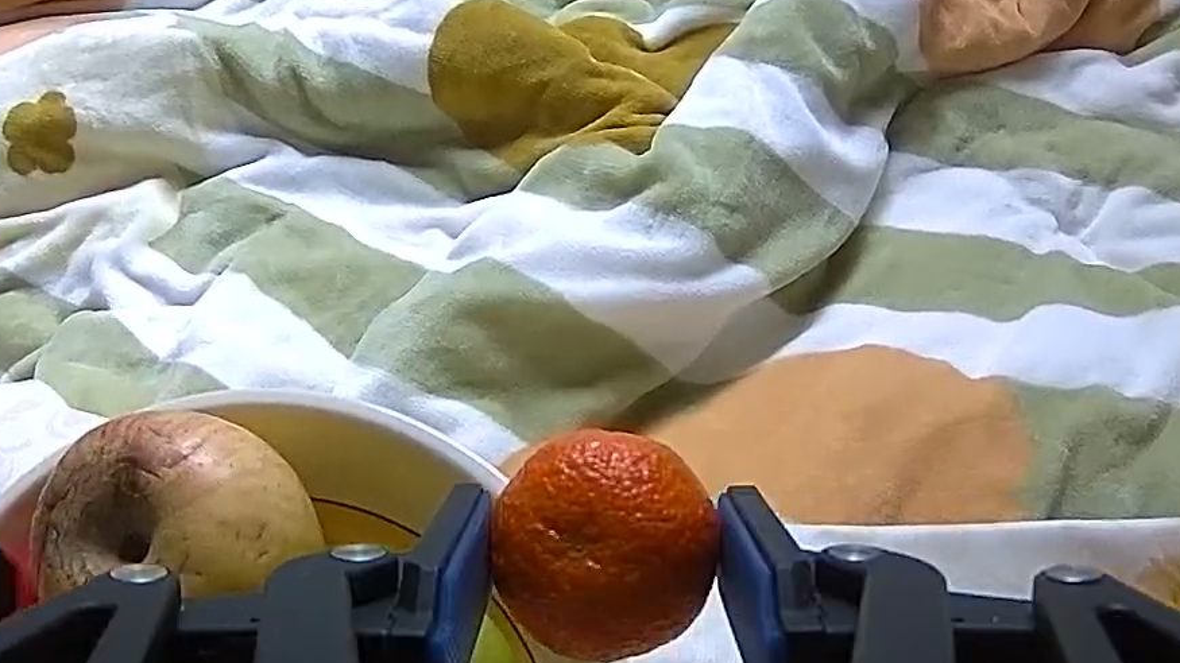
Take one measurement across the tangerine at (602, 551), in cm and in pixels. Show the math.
Real span ≈ 3.1 cm
Endpoints: (589, 661), (618, 433)
Span in pixels = √((618 − 589)² + (661 − 433)²) = 230 px
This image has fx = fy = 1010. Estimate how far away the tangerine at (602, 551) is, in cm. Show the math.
Depth = focal length × real span / span in pixels = 1010 × 3.1 / 230 = 13.6 cm
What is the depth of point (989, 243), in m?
0.550
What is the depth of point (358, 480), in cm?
25.3
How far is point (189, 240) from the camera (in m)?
0.602
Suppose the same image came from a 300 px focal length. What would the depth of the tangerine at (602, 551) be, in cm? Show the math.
Depth = focal length × real span / span in pixels = 300 × 3.1 / 230 = 4.0 cm
